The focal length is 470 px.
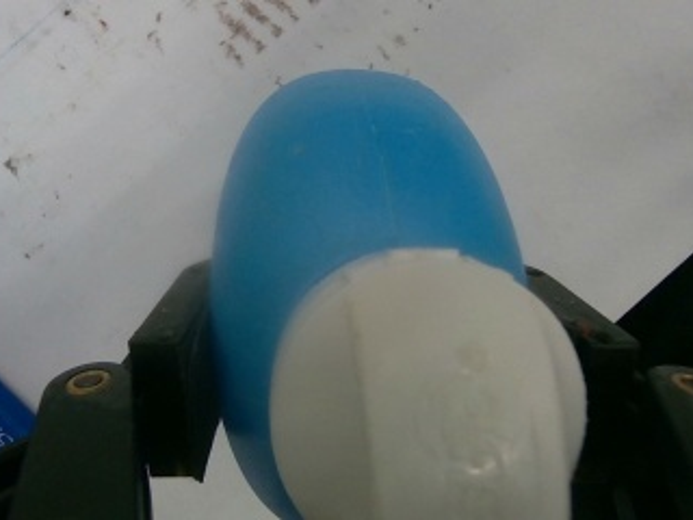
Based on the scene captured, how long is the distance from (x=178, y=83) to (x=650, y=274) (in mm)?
262

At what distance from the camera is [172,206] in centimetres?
22.3

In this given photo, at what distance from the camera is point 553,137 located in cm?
24.7

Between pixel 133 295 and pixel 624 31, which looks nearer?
pixel 133 295

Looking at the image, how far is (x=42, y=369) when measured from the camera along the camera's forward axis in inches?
8.63

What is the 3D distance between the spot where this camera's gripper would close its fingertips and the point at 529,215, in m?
0.166

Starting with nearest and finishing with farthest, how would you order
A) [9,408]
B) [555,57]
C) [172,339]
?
[172,339] → [9,408] → [555,57]

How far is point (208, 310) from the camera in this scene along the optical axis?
0.084 m

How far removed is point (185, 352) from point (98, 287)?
0.582 feet

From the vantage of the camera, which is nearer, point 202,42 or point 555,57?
point 202,42

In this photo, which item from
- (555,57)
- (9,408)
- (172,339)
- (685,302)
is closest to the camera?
(172,339)

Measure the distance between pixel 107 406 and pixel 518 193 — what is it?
0.227 m

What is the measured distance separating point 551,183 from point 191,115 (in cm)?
18.4

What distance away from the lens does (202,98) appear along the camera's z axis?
0.727ft

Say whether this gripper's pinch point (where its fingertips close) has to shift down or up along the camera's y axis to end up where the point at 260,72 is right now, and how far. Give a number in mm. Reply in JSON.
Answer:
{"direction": "up", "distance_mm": 98}

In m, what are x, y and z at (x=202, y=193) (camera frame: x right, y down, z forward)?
(-0.070, -0.032, 0.225)

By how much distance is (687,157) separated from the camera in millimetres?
258

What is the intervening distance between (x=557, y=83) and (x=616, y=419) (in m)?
0.214

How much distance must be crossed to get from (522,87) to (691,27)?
0.095 m

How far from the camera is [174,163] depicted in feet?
0.727

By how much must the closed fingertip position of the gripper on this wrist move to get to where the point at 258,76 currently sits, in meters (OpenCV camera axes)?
(-0.044, -0.096, 0.111)

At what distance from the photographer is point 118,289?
222mm

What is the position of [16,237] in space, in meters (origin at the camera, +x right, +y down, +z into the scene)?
(-0.158, -0.011, 0.213)

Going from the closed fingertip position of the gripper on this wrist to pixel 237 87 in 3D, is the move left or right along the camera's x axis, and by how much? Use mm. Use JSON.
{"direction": "left", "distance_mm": 55}

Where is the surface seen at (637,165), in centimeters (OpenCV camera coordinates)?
(15.1, -4.9, 25.5)

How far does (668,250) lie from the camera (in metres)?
0.260

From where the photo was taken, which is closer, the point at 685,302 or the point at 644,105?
the point at 644,105
